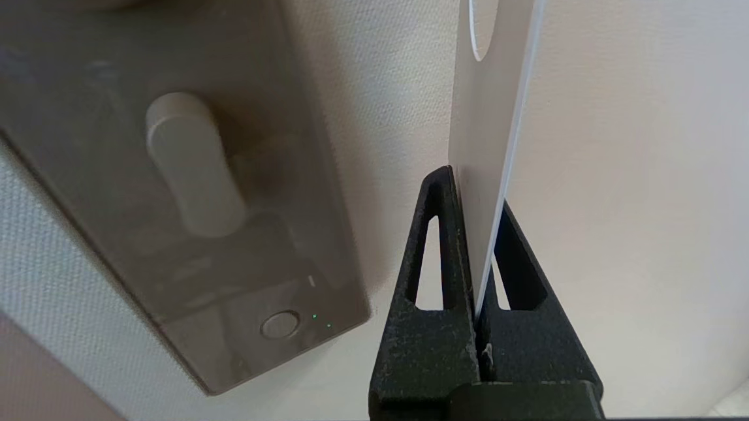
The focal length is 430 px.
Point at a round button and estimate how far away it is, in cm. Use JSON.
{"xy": [279, 326], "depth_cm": 16.1}
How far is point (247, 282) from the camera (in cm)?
14.4
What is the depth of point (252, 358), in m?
0.16
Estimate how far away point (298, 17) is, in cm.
12.1
